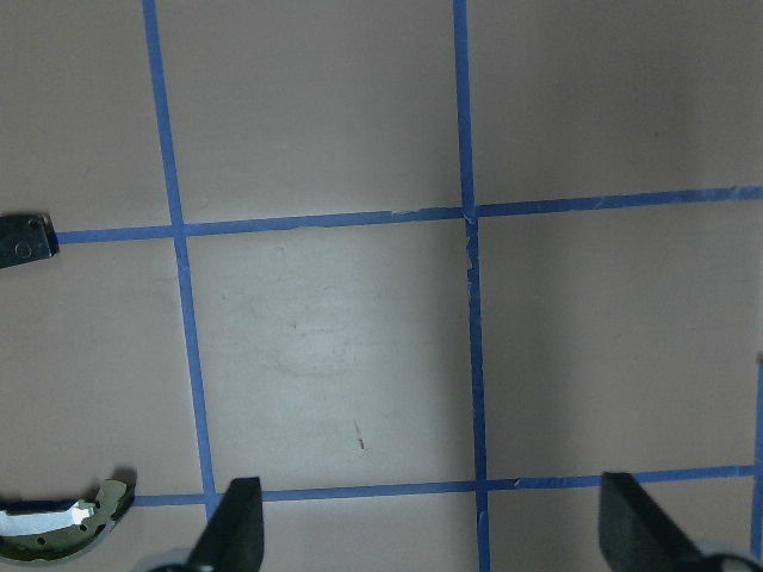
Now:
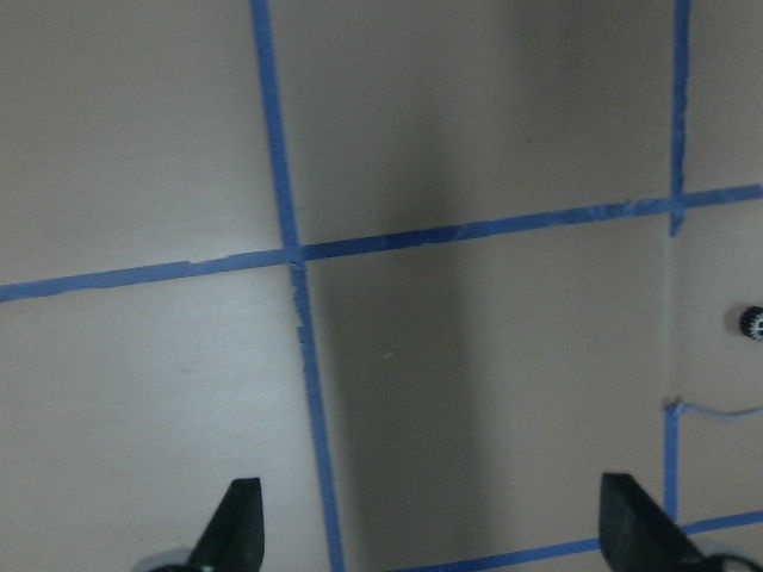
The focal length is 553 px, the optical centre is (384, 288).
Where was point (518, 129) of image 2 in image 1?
[650, 126]
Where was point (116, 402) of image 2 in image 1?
[322, 316]
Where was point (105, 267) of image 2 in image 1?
[330, 211]
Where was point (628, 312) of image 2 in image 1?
[730, 277]
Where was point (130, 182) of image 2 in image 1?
[357, 150]
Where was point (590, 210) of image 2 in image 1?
[704, 192]
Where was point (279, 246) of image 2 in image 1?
[459, 204]
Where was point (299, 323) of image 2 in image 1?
[469, 266]
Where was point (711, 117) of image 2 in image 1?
out of view
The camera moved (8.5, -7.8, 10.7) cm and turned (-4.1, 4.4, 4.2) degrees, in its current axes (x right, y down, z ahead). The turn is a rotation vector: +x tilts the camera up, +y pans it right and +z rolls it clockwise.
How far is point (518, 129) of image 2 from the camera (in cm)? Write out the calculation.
Match in image 1: (650, 126)
Lens distortion: small
With the camera's turn undone = (650, 126) rotated by (4.1, -4.4, -4.2) degrees = (592, 71)
Disparity in x = 592 - 518 = 74 px
Pixels from centre = 592 - 384 = 208 px
Depth = (focal length * move right - pixels from centre * move ahead) / disparity = (553 * 8.5 - 208 * 10.7) / 74 = (4700.5 - 2225.6) / 74 = 2474.9 / 74 = 33.4 cm
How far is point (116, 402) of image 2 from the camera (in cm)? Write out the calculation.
Match in image 1: (322, 316)
Lens distortion: small
With the camera's turn undone = (322, 316) rotated by (4.1, -4.4, -4.2) degrees = (279, 283)
Disparity in x = 279 - 116 = 163 px
Pixels from centre = 279 - 384 = -105 px
Depth = (focal length * move right - pixels from centre * move ahead) / disparity = (553 * 8.5 - (-105) * 10.7) / 163 = (4700.5 - (-1123.5)) / 163 = 5824 / 163 = 35.7 cm
